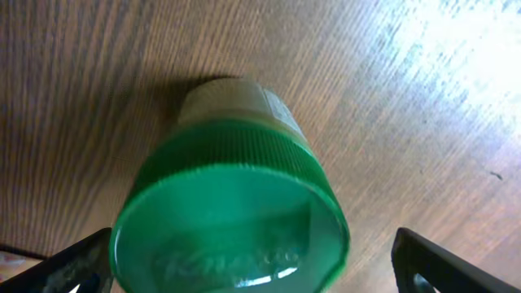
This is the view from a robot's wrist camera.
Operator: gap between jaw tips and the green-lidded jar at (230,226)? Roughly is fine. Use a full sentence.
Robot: The separation between the fingertips and the green-lidded jar at (230,226) measures 3 cm.
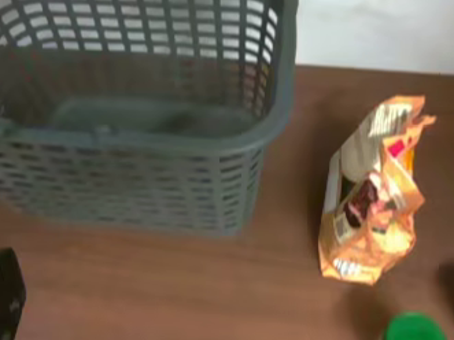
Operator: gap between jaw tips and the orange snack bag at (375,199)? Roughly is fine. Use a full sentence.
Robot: The separation between the fingertips and the orange snack bag at (375,199) measures 43 cm.
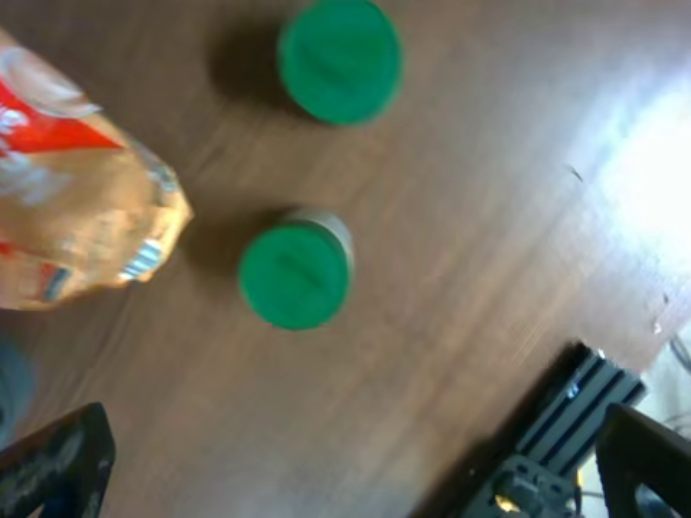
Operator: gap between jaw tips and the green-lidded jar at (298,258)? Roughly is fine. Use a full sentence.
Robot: The separation between the fingertips and the green-lidded jar at (298,258) measures 19 cm.
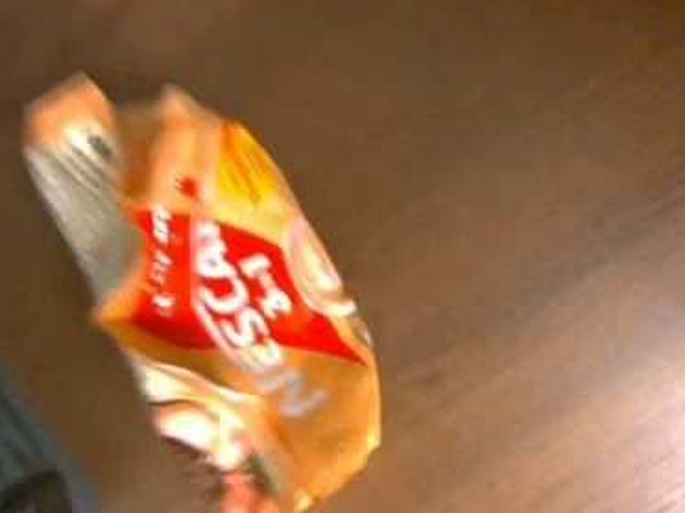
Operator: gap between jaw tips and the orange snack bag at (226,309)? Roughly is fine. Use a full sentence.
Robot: The separation between the fingertips and the orange snack bag at (226,309) measures 18 cm.
